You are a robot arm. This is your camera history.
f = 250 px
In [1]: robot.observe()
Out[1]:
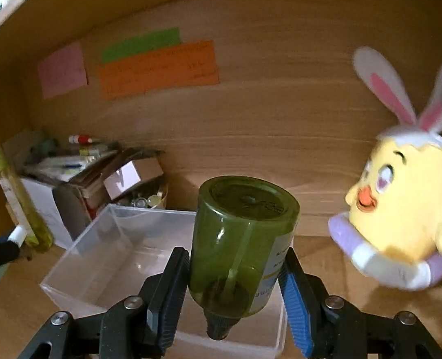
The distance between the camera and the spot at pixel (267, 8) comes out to 26.3 centimeters.
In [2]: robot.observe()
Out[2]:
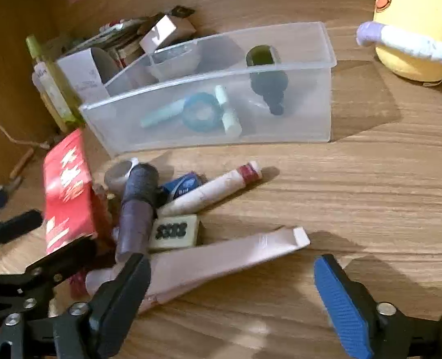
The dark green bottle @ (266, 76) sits 17.3 centimeters from the camera.
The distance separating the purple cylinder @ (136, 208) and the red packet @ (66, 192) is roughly 7.6 centimeters.
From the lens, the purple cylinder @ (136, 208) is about 16.8 centimeters away.
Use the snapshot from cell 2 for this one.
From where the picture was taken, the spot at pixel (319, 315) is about 11.1 centimeters away.
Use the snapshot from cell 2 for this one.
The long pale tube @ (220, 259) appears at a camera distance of 13.1 centimeters.
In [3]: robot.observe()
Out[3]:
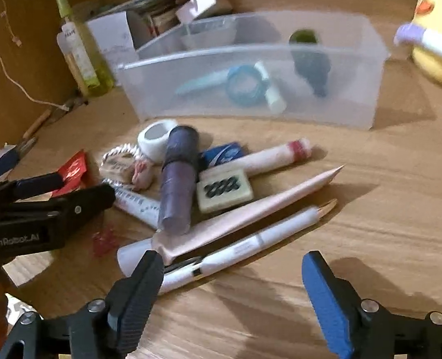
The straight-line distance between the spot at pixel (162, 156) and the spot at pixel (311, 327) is 17.7 centimeters.
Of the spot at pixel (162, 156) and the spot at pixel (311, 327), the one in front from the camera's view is the spot at pixel (311, 327).
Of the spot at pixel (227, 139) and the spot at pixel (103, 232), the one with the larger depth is the spot at pixel (227, 139).
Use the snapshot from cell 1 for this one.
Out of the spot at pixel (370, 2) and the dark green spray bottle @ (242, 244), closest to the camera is the dark green spray bottle @ (242, 244).
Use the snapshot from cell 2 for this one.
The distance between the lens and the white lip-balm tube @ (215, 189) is 18.4 centimeters.
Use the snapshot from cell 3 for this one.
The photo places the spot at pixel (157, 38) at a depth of 28.4 centimeters.
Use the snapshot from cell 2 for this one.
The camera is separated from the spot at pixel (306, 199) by 16.9 centimeters.
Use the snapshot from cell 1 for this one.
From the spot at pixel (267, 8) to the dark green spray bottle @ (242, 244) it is 30.3 centimeters.
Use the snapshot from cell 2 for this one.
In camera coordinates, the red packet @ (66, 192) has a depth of 18.7 centimeters.
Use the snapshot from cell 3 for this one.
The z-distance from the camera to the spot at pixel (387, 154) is 16.9 centimeters.
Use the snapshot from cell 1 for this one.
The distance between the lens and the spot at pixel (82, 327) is 6.6 centimeters.
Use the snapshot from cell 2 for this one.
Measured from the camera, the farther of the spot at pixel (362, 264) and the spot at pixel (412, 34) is the spot at pixel (412, 34).
